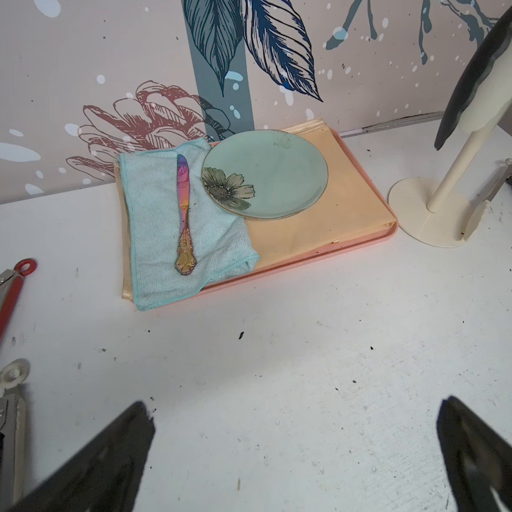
left or right from the fingertips to the teal plate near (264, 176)	left
the teal plate camera distance	18.4 in
forward gap from the fingertips along the gripper's axis to the pink tray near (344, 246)	11.9 in
gripper approach distance the blue cloth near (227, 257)	9.4 in
the pink tray lateral side vs the fingertips	right
